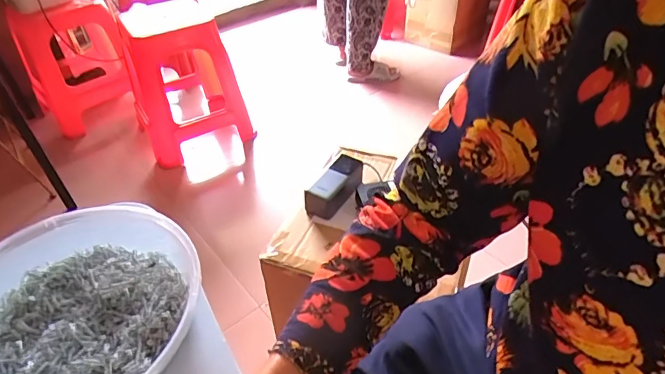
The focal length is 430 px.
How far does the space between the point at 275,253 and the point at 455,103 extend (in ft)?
1.52

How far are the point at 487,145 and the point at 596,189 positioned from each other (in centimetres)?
7.1

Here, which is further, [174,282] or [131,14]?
[131,14]

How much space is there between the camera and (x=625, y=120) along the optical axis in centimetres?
22.6

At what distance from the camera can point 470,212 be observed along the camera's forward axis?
336 millimetres

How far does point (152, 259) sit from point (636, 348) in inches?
14.10

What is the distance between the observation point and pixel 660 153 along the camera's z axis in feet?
0.68

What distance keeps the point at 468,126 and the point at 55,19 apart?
183.1 centimetres

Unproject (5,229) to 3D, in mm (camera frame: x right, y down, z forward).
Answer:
(-1062, 138, 1408)

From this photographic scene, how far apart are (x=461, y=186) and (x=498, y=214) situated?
4.6 cm

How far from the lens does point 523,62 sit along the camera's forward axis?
27.0 cm

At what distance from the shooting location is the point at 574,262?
10.46 inches

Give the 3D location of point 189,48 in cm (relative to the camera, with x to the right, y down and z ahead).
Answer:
(-49.0, -47.7, 149.0)

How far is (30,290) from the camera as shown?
1.147 ft

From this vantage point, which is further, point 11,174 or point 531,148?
point 11,174

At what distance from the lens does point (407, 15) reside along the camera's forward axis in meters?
2.32

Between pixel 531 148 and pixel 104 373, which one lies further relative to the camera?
pixel 104 373

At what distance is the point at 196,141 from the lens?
164.1cm

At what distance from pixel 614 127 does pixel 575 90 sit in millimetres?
28

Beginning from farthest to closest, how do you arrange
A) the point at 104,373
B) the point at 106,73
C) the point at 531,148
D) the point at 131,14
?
1. the point at 106,73
2. the point at 131,14
3. the point at 104,373
4. the point at 531,148

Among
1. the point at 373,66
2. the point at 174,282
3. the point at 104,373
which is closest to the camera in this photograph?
the point at 104,373

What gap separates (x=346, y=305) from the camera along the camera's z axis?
312 millimetres

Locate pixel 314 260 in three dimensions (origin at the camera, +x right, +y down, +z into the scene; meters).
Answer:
(-0.028, 0.117, 0.697)
